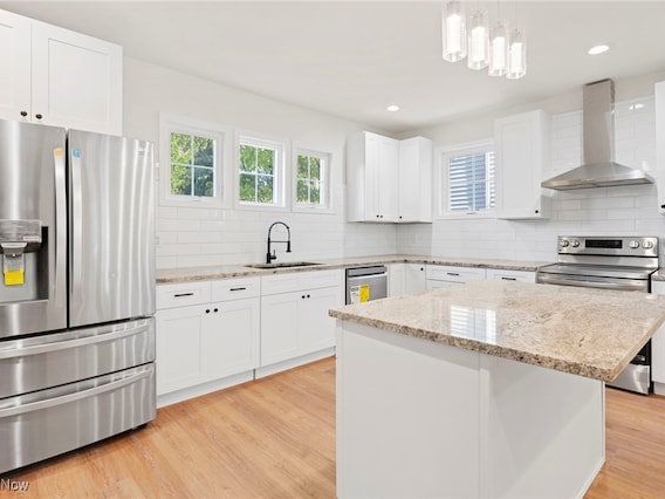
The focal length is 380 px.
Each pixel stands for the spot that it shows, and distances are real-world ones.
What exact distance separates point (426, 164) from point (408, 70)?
171 cm

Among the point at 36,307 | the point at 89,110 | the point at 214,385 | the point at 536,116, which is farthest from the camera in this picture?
the point at 536,116

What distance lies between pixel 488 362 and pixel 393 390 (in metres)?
0.40

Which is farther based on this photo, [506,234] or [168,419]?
[506,234]

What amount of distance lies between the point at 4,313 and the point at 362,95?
3.29 m

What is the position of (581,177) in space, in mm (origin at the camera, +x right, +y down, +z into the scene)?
(2169, -627, 3286)

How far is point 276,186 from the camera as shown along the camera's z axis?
159 inches

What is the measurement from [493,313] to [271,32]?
2331mm

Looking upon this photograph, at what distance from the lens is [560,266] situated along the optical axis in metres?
3.41

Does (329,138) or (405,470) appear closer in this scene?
(405,470)

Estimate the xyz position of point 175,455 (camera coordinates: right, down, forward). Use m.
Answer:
(-0.87, 1.13, 2.12)

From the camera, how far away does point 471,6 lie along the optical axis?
232 centimetres

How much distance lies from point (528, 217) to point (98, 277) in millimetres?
3681

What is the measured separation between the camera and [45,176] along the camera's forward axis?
2.01 metres

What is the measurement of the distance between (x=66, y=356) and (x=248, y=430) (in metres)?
1.10

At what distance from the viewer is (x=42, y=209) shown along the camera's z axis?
6.57ft

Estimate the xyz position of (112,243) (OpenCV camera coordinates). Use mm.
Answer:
(-1271, -37, 2229)

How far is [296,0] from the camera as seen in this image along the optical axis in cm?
226

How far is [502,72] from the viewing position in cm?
166

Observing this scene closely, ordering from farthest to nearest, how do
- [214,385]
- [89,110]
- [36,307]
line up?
[214,385] > [89,110] > [36,307]

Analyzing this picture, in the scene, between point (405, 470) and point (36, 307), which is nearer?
point (405, 470)

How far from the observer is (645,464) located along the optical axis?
198 centimetres

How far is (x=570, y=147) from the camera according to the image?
3.76m
